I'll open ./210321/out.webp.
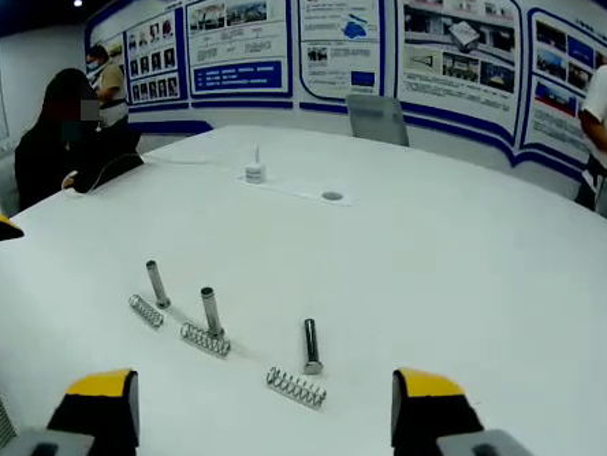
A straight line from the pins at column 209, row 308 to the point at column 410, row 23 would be 86.8 inches long.
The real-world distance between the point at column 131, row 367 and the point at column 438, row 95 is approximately 87.2 inches.
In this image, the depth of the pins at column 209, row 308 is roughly 9.3 inches.
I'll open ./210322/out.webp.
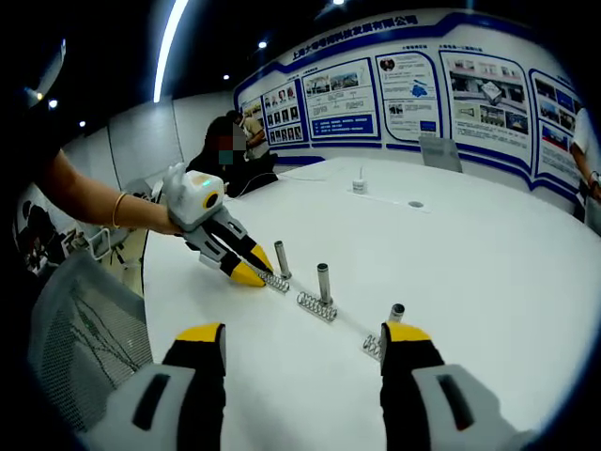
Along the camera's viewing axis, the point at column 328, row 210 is 18.5 inches out.
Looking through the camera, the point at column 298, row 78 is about 93.4 inches away.
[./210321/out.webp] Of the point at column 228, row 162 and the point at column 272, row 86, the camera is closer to the point at column 228, row 162.
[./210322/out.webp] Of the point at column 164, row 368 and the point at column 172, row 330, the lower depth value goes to the point at column 164, row 368.
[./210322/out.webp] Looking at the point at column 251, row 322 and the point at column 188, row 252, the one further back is the point at column 188, row 252.
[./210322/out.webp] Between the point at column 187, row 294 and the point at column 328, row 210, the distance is 13.9 inches.
